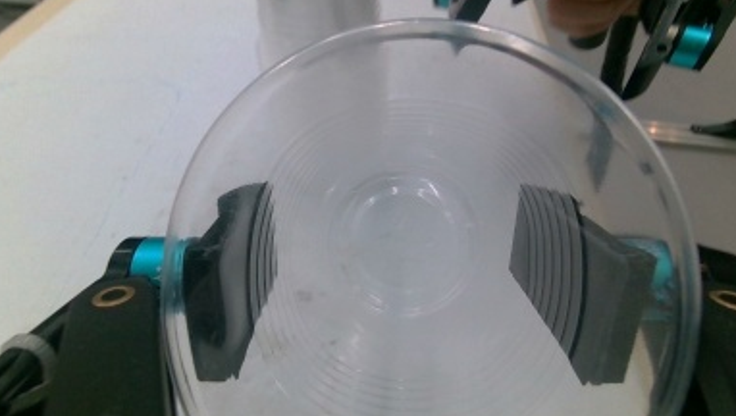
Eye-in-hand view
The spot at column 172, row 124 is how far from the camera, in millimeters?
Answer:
about 318 millimeters
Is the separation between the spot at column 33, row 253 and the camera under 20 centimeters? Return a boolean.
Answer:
false
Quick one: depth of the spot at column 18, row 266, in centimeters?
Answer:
about 23.6 centimeters
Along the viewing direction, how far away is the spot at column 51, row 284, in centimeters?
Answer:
about 22.9 centimeters
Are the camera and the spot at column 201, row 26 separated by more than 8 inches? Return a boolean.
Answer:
true
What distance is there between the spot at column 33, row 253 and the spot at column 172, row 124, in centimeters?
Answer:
about 12.9 centimeters
